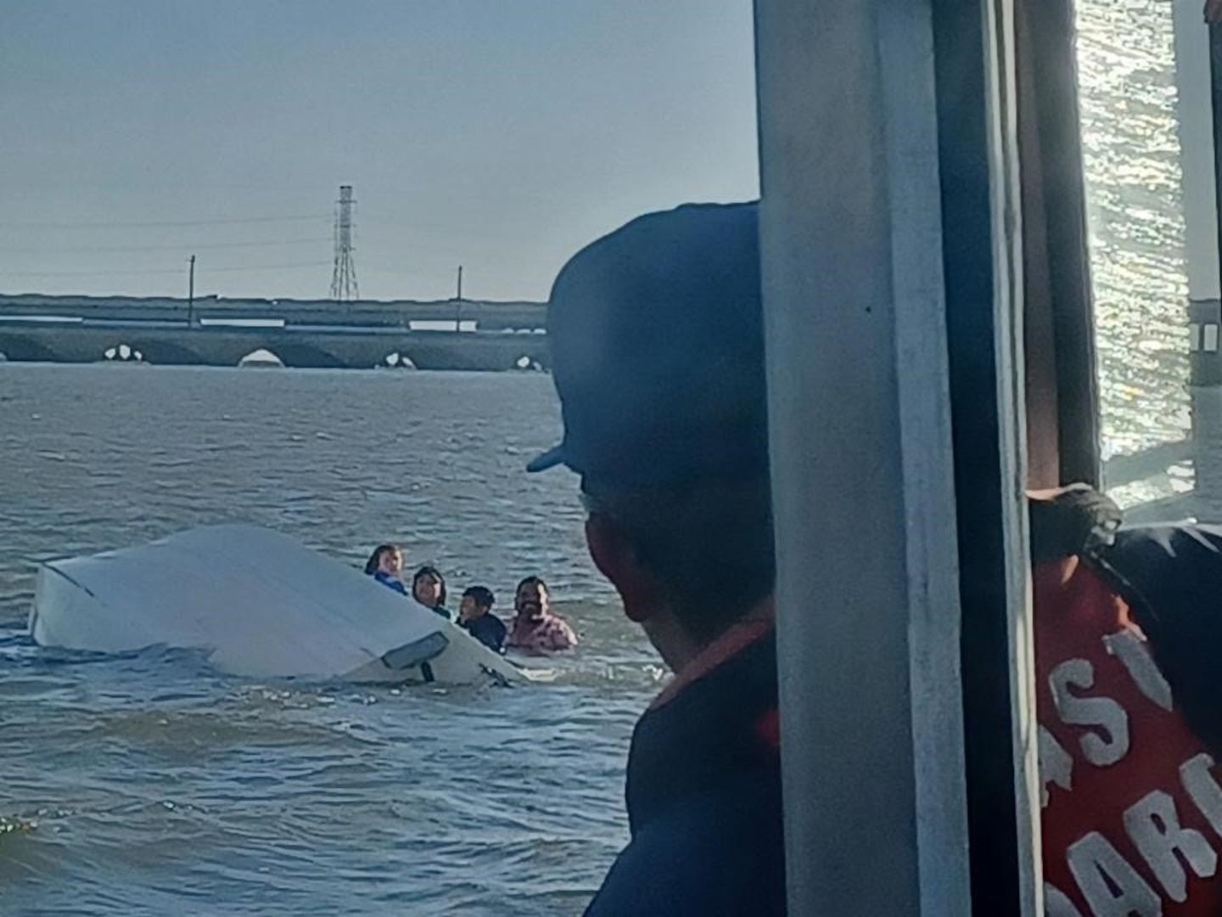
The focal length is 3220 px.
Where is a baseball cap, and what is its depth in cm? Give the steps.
Location: (663, 351)
Edge pixels: (638, 486), (687, 205)
Size in pixels = sqrt((687 - 638)^2 + (486 - 205)^2) = 285 px
True size ≈ 17.0 cm
Depth = focal length * true size / size in pixels = 3220 * 17.0 / 285 = 192.1 cm
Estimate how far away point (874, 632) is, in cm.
167.2
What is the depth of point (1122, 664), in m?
2.11
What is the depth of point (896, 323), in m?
1.66
